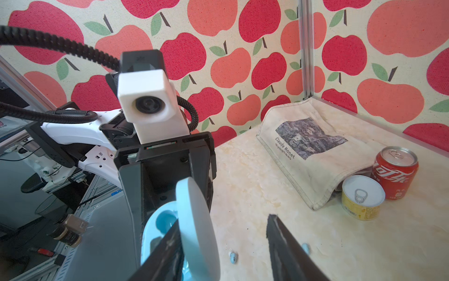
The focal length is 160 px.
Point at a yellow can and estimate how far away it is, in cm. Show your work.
Location: (363, 193)
Endpoints: (353, 216), (369, 177)
Span in the image = √((369 - 353)² + (216 - 177)²) = 42 px
Real span ≈ 9.3 cm
Depth = focal length · real span / span in the image = 160 · 9.3 / 42 = 35.4 cm
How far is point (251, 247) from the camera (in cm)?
40.7
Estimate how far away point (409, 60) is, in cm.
43.4
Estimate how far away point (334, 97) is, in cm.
71.1
